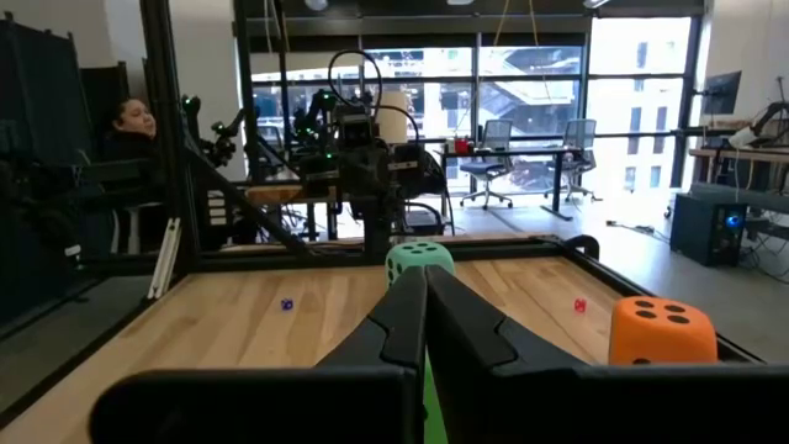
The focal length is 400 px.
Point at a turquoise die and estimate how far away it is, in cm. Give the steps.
Pixel: (412, 253)
Opposite edges: (384, 266), (450, 255)
Size in the image = √((450 − 384)² + (266 − 255)²) = 67 px
Physical size ≈ 10.2 cm
Distance = focal length × physical size ÷ size in the image = 400 × 10.2 ÷ 67 = 60.9 cm
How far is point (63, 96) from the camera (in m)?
2.738
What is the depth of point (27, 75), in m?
2.466
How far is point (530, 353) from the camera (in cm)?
6.1
